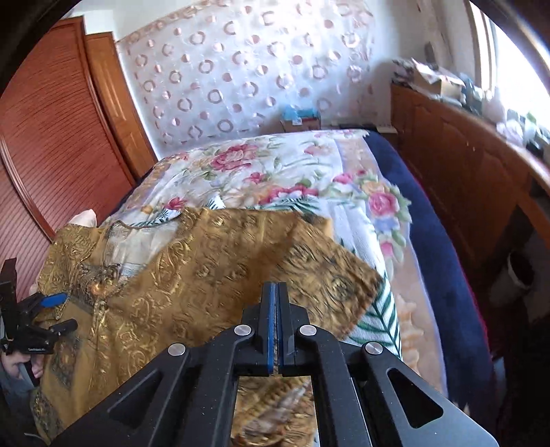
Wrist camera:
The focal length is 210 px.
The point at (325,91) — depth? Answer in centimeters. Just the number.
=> 142.8
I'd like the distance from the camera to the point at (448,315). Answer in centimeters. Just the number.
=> 34.8
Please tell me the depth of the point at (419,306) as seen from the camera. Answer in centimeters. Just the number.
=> 39.2
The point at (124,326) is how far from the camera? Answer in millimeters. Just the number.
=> 185
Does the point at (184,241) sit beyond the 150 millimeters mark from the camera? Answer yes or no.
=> yes
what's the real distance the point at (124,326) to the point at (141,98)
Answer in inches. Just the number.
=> 86.9
